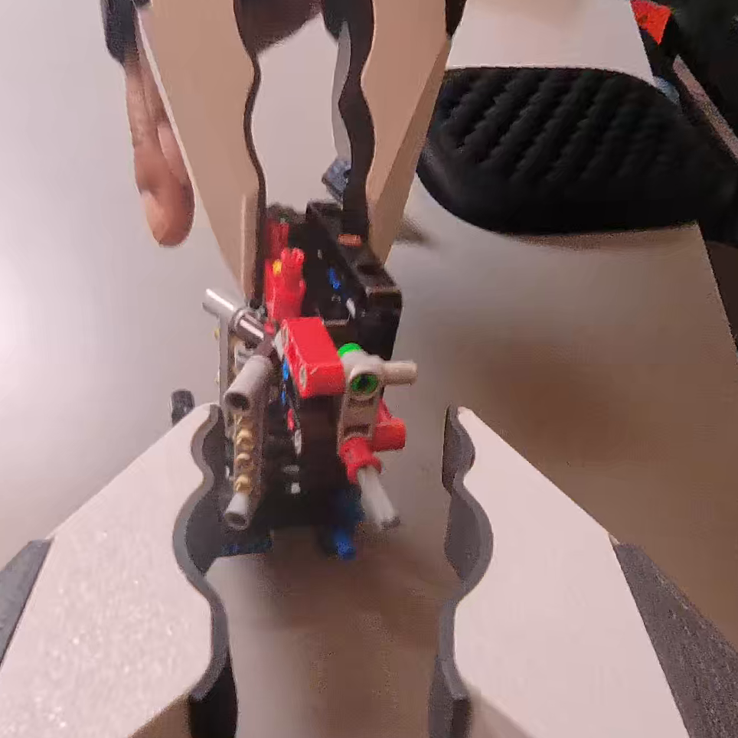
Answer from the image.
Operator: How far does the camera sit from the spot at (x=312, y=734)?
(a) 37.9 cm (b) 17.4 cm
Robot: b
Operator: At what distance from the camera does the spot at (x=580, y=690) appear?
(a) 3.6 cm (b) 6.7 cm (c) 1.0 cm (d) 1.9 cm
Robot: b
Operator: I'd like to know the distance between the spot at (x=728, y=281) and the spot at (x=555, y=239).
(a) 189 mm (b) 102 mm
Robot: a
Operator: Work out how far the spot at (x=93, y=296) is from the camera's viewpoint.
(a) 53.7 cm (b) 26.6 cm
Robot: b
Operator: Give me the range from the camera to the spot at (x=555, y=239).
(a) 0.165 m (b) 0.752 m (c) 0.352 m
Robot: c
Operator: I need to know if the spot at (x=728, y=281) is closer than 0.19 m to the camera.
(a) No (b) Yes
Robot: a
